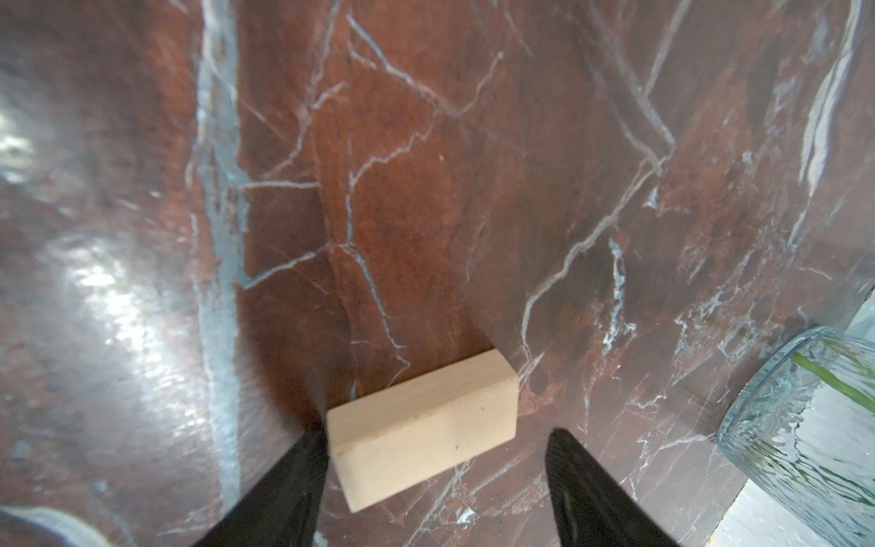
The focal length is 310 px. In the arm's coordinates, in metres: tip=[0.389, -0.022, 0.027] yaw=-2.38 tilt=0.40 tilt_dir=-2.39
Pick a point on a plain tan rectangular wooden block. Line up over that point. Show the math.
Plain tan rectangular wooden block: pixel (421, 441)
Going straight down, the gripper lands at: (436, 445)
Error right in the image ≈ -0.005 m
Error up in the image ≈ 0.005 m
Image right, in the arm's axes = (cos(yaw), sin(yaw)) = (cos(-2.38), sin(-2.38)) = (-0.724, -0.690)
Image up, in the arm's axes = (-sin(yaw), cos(yaw)) = (0.690, -0.724)
Move = error right * image right + error up * image up = -0.005 * (-0.724, -0.690) + 0.005 * (0.690, -0.724) = (0.007, 0.000) m
New position = tip + move = (0.389, -0.022) + (0.007, 0.000) = (0.396, -0.022) m
Length of the move = sqrt(0.007^2 + 0.000^2) = 0.007 m
Already lined up (within 0.02 m)? 0.007 < 0.02, so yes
